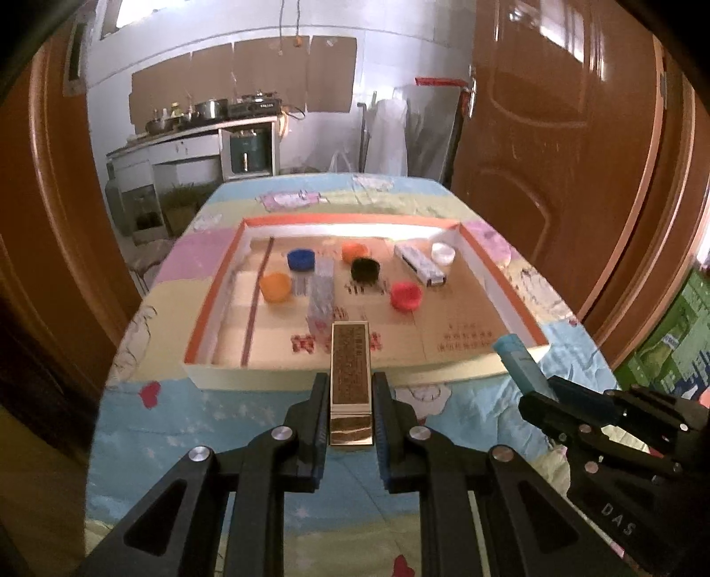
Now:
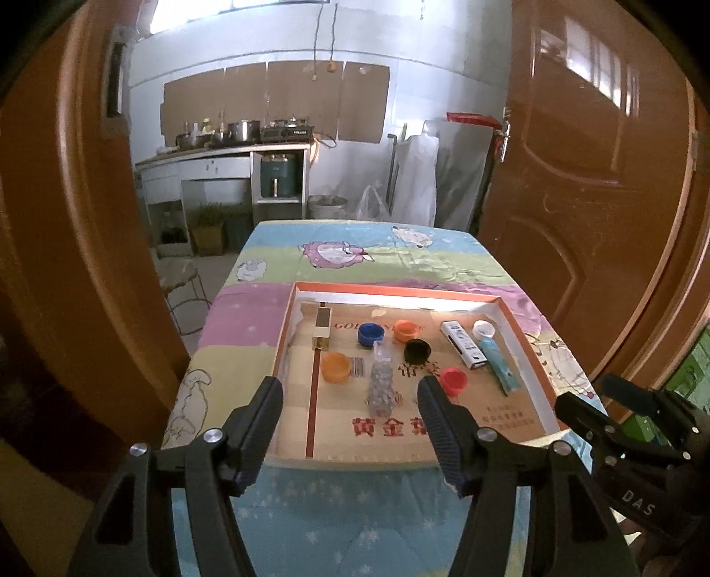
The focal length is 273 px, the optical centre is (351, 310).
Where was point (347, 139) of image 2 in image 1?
[316, 111]
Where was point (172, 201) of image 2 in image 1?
[145, 186]
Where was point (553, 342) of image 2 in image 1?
[525, 270]
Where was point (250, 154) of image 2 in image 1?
[218, 131]
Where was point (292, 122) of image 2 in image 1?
[259, 97]
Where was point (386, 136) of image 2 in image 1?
[356, 104]
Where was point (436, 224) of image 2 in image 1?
hidden
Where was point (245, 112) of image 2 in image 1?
[213, 93]
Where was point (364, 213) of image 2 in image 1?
hidden
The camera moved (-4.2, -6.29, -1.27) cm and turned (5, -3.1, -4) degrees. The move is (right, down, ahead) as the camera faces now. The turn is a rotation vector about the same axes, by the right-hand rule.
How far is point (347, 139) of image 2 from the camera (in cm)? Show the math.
Same point in image 1: (316, 111)
Lens distortion: too large to triangulate
Depth by eye ≈ 174.9 cm
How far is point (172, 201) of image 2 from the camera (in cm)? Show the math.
Same point in image 1: (145, 186)
Lens distortion: too large to triangulate
Depth by eye ≈ 143.2 cm
